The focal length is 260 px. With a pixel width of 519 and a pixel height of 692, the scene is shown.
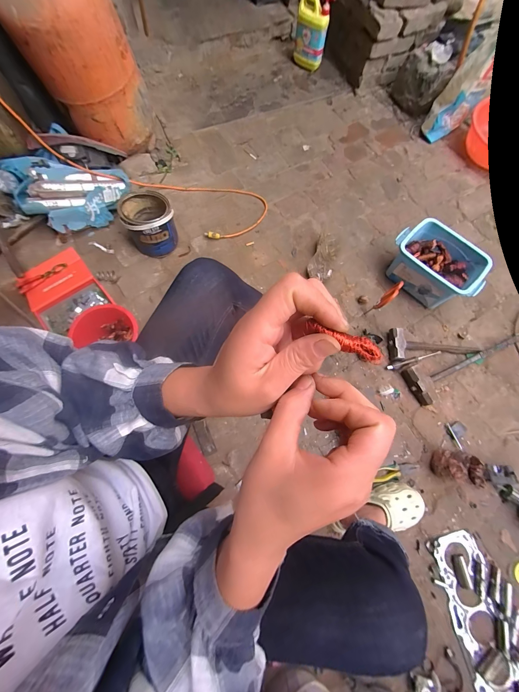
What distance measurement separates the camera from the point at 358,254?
37.87 inches

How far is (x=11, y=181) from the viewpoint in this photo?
87.7cm

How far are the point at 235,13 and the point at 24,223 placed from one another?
1.283 metres

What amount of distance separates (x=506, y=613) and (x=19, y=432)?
1.040m

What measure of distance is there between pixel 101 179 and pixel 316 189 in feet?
2.675

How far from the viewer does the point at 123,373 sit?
268 millimetres

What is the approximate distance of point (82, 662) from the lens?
0.535 ft

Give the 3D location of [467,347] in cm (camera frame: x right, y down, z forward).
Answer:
(68.5, 0.5, 86.4)

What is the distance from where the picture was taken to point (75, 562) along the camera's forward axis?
0.221 meters

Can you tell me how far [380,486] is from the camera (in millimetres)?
730

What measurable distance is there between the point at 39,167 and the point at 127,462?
1043mm

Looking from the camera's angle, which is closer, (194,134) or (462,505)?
(462,505)

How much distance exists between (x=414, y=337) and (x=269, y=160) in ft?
3.018

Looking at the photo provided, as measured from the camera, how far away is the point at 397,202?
1.036 m

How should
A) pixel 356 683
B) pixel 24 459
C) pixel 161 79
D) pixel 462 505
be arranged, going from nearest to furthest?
pixel 24 459 < pixel 356 683 < pixel 462 505 < pixel 161 79

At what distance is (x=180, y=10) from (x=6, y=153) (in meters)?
1.052

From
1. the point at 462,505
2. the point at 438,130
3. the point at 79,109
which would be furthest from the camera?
the point at 438,130

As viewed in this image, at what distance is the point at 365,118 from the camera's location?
117.0cm

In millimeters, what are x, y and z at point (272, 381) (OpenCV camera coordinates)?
(9, 24, 176)

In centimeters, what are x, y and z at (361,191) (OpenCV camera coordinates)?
(41.0, -62.1, 105.3)

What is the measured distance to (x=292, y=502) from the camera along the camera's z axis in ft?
0.506

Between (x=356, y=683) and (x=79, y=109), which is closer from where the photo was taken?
(x=356, y=683)

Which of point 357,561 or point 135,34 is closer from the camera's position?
point 357,561
